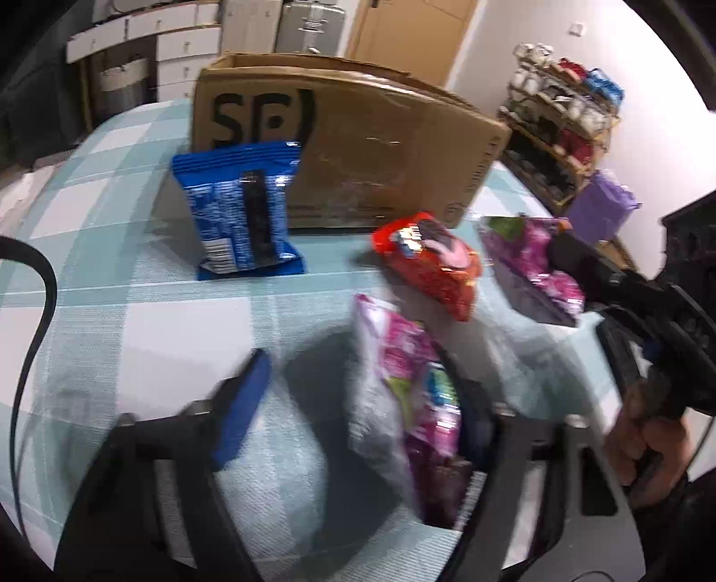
> How far does the red snack bag lie from the point of view of this shot (cm)? Round it.
The red snack bag sits about 18 centimetres away.
> Give the pixel coordinates of a pink snack bag.
(x=412, y=403)
> Measure the straight-line distance from the spot at pixel (x=498, y=346) to the spot at pixel (x=337, y=384). (Unit: cm) Round it.
Just about 13 centimetres.
> How far from the camera would you say the cardboard box located at (x=358, y=147) is (cm)? Round it.
The cardboard box located at (x=358, y=147) sits about 17 centimetres away.
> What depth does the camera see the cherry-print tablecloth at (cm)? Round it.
I don't see any cherry-print tablecloth in this image.
> Quick one: depth of the spot at pixel (x=549, y=138) (cm)? Round it.
It's roughly 137 centimetres from the lens.
